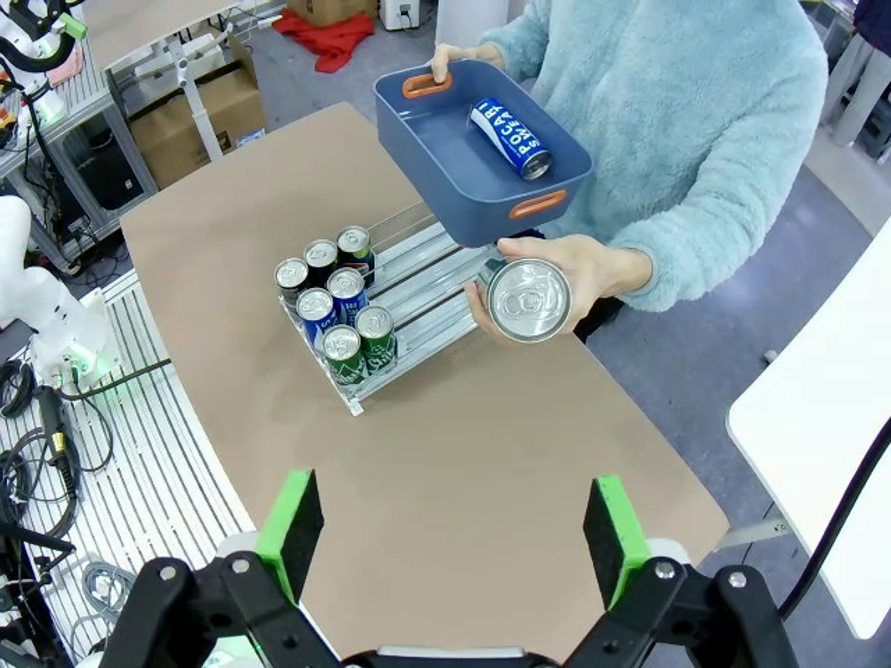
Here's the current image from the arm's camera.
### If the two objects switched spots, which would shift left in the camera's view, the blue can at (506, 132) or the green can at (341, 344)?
The blue can.

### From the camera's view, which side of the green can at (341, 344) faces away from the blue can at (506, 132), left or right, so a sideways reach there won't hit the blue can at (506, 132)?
Left.

